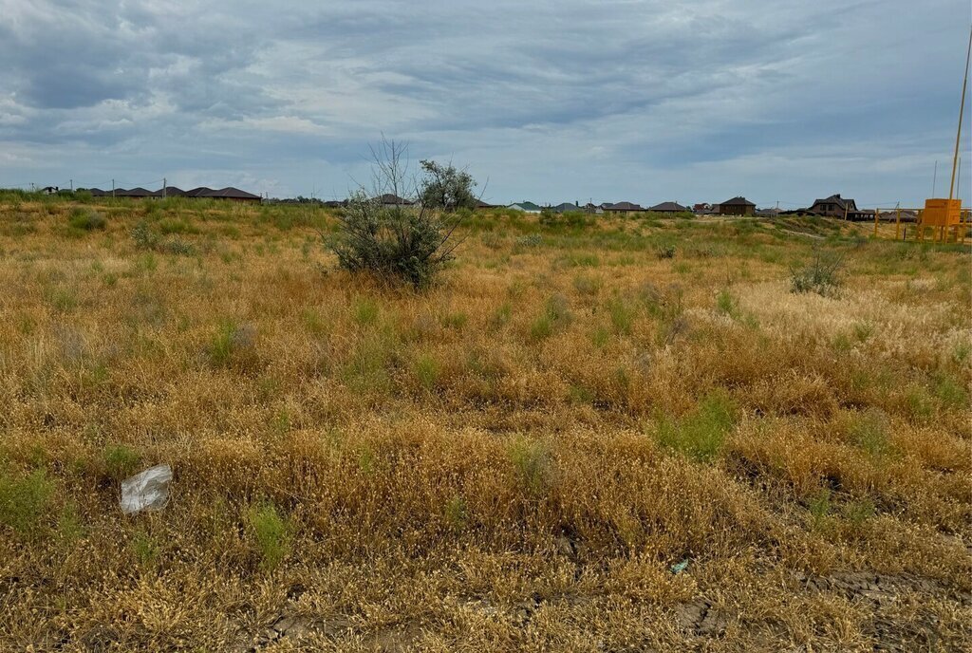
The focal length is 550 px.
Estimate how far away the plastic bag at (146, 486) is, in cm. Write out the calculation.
Opposite edges: (120, 488), (169, 488)
Actual size ≈ 26.2 cm
Size in pixels = 169 - 120 = 49 px
Depth = focal length * actual size / size in pixels = 550 * 26.2 / 49 = 294.1 cm
